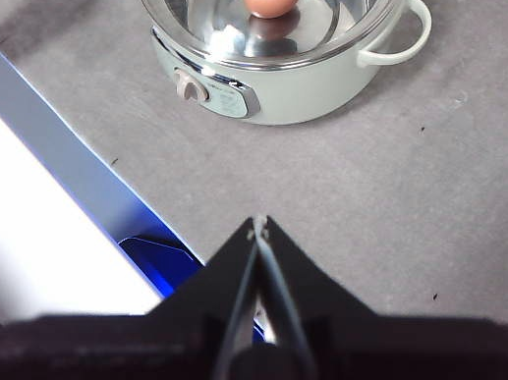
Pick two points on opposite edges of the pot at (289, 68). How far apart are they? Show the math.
Real size ≈ 23.6 cm
Opposite edges: (150, 16), (430, 16)
Size in pixels = 430 - 150 = 280 px
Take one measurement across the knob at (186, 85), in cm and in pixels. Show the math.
Real size ≈ 3.6 cm
Opposite edges: (174, 73), (201, 101)
Size in pixels = √((201 - 174)² + (101 - 73)²) = 39 px
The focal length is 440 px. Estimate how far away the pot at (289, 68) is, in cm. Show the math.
Depth = focal length × real size / size in pixels = 440 × 23.6 / 280 = 37.1 cm
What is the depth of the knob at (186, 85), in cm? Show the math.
Depth = focal length × real size / size in pixels = 440 × 3.6 / 39 = 40.6 cm
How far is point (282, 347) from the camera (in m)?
0.079
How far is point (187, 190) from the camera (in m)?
0.464
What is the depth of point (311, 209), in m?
0.446
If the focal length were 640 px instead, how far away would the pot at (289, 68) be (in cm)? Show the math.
Depth = focal length × real size / size in pixels = 640 × 23.6 / 280 = 53.9 cm
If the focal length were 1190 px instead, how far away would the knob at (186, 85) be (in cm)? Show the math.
Depth = focal length × real size / size in pixels = 1190 × 3.6 / 39 = 109.8 cm
